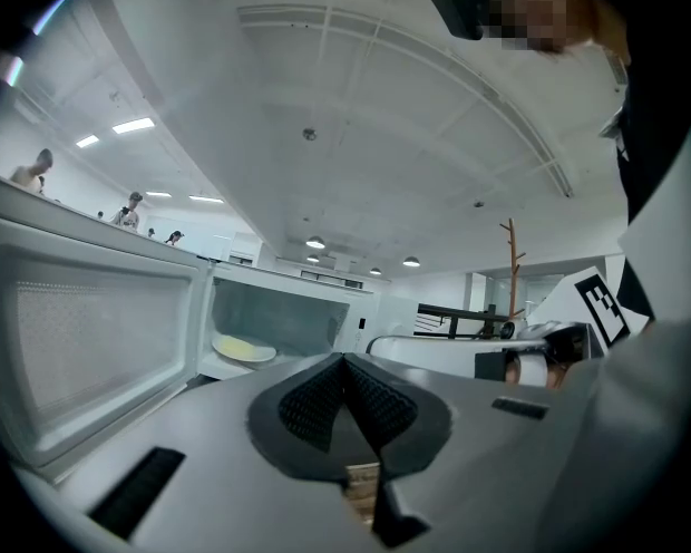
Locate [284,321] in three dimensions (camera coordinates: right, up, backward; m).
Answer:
(-0.201, -0.151, -0.532)

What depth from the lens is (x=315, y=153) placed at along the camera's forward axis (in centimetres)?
267.7

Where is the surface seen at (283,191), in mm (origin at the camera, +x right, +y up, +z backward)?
(-1517, 2107, -3731)

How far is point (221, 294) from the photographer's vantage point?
0.34 meters

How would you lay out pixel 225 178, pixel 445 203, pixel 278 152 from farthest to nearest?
1. pixel 445 203
2. pixel 278 152
3. pixel 225 178

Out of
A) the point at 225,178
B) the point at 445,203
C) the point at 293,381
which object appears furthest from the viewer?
the point at 445,203

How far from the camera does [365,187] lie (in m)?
3.42

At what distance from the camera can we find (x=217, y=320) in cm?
35.7

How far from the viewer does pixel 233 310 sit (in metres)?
0.45

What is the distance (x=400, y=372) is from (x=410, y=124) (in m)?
3.08

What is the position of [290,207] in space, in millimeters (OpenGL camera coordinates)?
(-1526, 1908, -4340)

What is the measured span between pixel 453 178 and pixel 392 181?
1.19 metres

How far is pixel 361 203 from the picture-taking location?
12.951 ft

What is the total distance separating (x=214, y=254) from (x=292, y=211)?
9.197 ft

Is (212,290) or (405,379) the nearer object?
(405,379)

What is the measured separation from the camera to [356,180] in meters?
3.24

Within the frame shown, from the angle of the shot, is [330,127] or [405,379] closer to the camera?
[405,379]

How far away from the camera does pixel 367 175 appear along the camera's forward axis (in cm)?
308.6

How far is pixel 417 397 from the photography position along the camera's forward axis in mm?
57

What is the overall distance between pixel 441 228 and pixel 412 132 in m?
2.81

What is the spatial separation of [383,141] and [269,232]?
3.62m

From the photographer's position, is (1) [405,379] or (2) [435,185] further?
(2) [435,185]

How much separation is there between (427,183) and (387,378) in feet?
12.60
